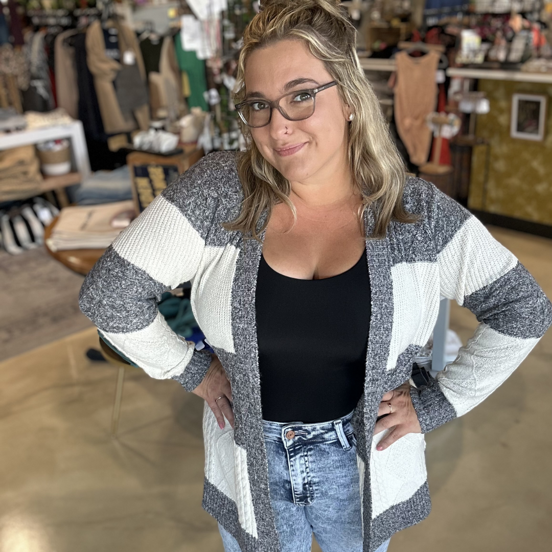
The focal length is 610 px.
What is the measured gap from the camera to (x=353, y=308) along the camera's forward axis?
1.19m

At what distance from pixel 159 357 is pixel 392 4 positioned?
5.22 metres

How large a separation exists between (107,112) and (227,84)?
364 centimetres

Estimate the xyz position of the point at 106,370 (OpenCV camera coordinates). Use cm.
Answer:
(-94, 52, 336)

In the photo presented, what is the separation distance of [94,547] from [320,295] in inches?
63.9

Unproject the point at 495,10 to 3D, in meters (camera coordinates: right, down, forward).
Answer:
(1.73, -2.09, 4.79)

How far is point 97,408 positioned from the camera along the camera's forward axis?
3041mm

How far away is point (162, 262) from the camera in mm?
1205

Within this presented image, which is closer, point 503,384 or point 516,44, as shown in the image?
point 503,384

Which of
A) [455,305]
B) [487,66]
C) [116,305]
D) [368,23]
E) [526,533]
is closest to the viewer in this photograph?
[116,305]

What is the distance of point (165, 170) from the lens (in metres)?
2.53

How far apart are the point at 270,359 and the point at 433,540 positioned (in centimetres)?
137

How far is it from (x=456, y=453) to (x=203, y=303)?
181cm

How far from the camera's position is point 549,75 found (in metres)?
4.04

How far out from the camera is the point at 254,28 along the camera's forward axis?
1.16m

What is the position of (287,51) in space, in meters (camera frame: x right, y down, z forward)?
(0.02, -0.41, 1.12)

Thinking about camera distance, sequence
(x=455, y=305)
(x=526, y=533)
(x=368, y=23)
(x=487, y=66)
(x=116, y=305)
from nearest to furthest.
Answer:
(x=116, y=305) < (x=526, y=533) < (x=455, y=305) < (x=487, y=66) < (x=368, y=23)

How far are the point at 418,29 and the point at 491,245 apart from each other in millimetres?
4721

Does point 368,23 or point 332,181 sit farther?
point 368,23

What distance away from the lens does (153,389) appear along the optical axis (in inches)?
126

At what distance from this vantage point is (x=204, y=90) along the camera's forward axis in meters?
5.64

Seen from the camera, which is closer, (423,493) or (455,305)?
(423,493)

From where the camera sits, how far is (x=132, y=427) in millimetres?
2895
